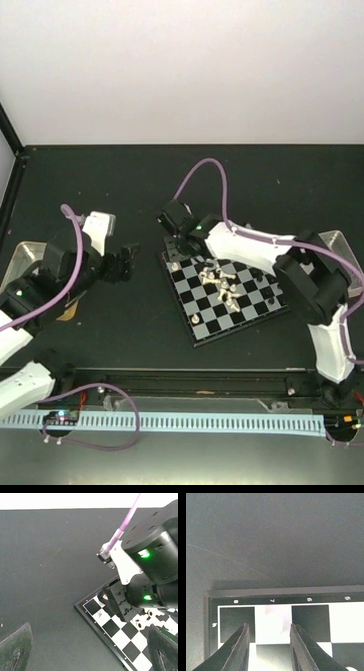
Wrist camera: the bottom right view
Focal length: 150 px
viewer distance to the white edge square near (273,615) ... 12.4 cm
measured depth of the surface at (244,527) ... 14.6 cm
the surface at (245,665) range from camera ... 8.5 cm
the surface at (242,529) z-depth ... 14.6 cm
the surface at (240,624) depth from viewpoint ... 12.4 cm
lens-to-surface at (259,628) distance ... 12.3 cm
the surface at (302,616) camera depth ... 12.4 cm
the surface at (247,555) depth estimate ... 14.4 cm
